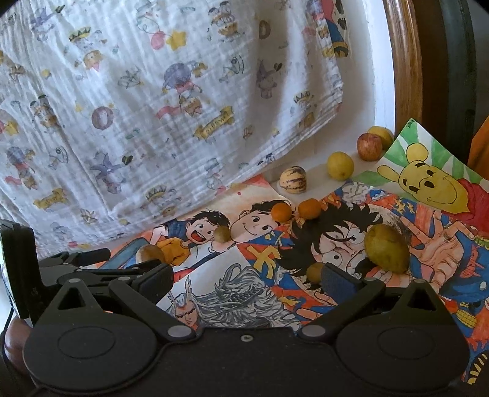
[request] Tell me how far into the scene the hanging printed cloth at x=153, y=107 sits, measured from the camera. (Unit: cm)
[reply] 28.7 cm
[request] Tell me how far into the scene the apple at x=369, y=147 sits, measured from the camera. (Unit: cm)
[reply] 44.2 cm
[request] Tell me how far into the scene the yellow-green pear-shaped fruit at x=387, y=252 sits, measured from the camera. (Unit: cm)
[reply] 23.6 cm
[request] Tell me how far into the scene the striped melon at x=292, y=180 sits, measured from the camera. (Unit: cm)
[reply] 40.5 cm
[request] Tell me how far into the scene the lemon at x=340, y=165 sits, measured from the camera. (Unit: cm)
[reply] 40.9 cm
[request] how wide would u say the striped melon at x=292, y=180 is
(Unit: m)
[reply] 0.051 m
